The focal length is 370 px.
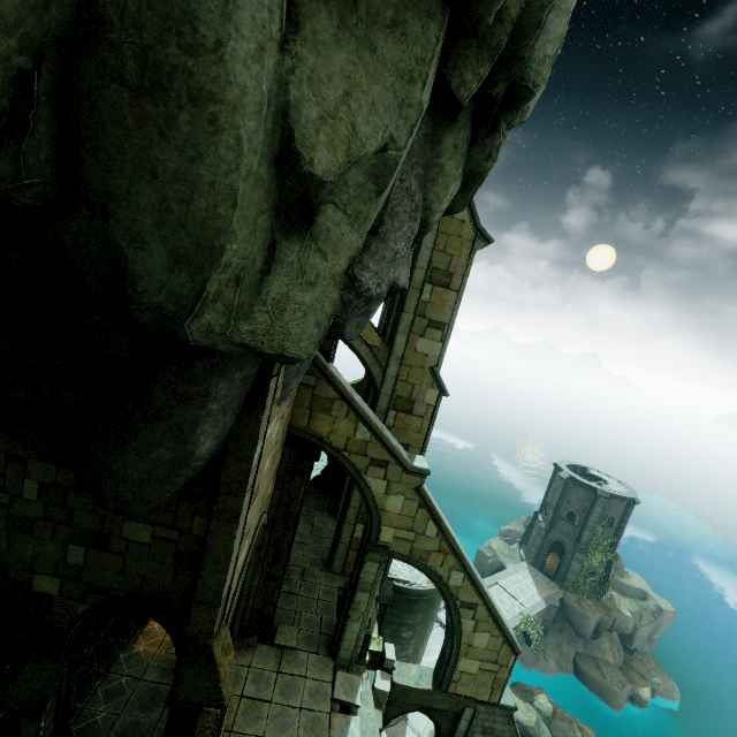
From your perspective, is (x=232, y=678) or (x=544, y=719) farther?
(x=544, y=719)

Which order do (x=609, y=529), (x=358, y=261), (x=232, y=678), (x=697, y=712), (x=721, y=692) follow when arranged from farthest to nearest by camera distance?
1. (x=721, y=692)
2. (x=697, y=712)
3. (x=609, y=529)
4. (x=232, y=678)
5. (x=358, y=261)

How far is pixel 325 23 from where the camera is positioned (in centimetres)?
420

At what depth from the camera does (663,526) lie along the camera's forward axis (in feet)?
251

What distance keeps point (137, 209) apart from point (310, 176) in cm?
200

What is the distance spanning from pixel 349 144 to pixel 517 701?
3275 centimetres

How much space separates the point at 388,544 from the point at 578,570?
99.6 ft

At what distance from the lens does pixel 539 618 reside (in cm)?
3064

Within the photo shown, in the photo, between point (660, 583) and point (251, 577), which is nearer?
point (251, 577)

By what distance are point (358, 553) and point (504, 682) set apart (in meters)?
7.11

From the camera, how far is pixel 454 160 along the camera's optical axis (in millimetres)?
7410

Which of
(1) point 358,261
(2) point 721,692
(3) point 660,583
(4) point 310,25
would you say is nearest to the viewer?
(4) point 310,25

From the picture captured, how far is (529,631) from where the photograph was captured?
97.8 ft

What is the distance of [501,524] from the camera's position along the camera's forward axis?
2429 inches

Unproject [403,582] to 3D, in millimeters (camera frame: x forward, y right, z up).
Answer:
(17484, 1666, -10135)

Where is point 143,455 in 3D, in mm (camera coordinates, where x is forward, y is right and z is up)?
(6008, -3670, -1417)

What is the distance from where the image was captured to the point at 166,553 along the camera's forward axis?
737 cm

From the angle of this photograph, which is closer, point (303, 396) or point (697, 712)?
point (303, 396)

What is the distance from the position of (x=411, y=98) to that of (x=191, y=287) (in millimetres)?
3936

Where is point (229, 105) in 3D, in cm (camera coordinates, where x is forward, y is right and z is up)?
(368, -139, 263)

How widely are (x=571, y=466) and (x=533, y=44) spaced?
39786 millimetres

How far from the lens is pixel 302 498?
11719 millimetres

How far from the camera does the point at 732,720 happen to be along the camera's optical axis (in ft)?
134
